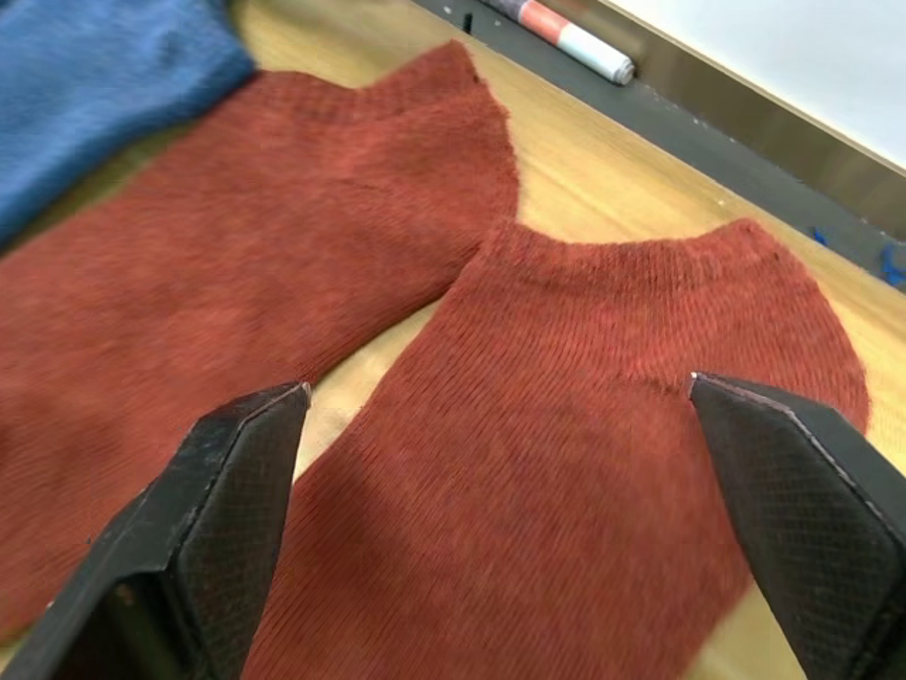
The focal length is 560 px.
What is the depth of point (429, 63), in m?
0.162
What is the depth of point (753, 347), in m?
0.123
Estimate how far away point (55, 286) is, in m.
0.127
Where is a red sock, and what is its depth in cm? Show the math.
Location: (514, 517)
Edge pixels: (393, 367), (715, 621)
Apparent size = sqrt((715 - 393)^2 + (621 - 367)^2) = 410 px
Actual size ≈ 7.9 cm
Depth = focal length * actual size / apparent size = 560 * 7.9 / 410 = 10.8 cm
